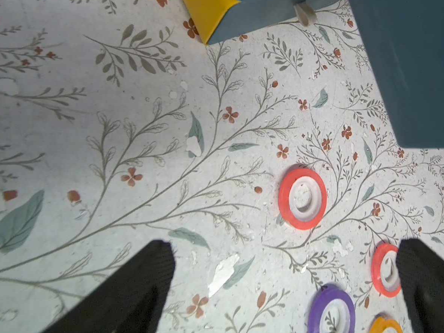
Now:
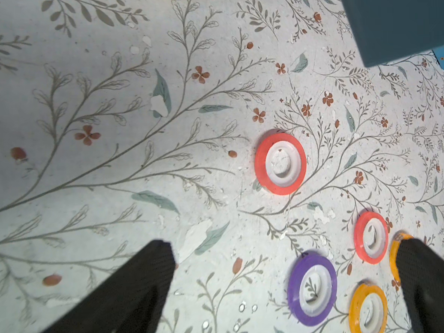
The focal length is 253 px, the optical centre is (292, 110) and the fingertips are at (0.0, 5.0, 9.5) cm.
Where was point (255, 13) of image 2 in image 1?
[280, 52]
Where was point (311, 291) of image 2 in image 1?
[330, 324]
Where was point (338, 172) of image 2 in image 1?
[356, 204]
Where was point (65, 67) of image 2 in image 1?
[114, 114]
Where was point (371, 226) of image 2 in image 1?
[388, 259]
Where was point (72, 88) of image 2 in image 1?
[119, 133]
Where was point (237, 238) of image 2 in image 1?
[262, 272]
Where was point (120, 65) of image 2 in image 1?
[160, 110]
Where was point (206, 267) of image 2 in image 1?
[233, 301]
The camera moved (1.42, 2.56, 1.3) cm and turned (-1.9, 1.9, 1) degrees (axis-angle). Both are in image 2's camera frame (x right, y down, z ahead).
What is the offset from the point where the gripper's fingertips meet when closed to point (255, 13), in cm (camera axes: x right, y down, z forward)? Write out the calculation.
Match in image 1: (280, 52)
Lens distortion: small
With the camera's turn undone = (280, 52) rotated by (1.9, -1.9, -1) degrees = (270, 43)
Disparity in y = 43 - 13 = 30 px
Pixels from centre = 43 - 110 = -67 px
Depth = (focal length * move down - pixels from centre * move ahead) / disparity = (253 * 2.56 - (-67) * 1.3) / 30 = (647.68 - (-87.1)) / 30 = 734.78 / 30 = 24.5 cm
Right of the camera ~ -3.5 cm
Down from the camera ~ -8.8 cm
Offset = (right, down, depth) - fingertips = (-3.5, -8.8, 24.5) - (0.0, 5.0, 9.5) = (-3.5, -13.8, 15.0) cm
If I closed now, would that point be between the fingertips? no
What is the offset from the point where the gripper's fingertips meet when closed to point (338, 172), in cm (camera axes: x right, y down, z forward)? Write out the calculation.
Match in image 1: (356, 204)
Lens distortion: small, but non-square pixels can throw off triangulation
Estimated depth ~ 28.3 cm
Right of the camera ~ 5.2 cm
Down from the camera ~ 6.6 cm
Offset = (right, down, depth) - fingertips = (5.2, 6.6, 28.3) - (0.0, 5.0, 9.5) = (5.2, 1.6, 18.8) cm
If I closed now, would that point be between the fingertips? no
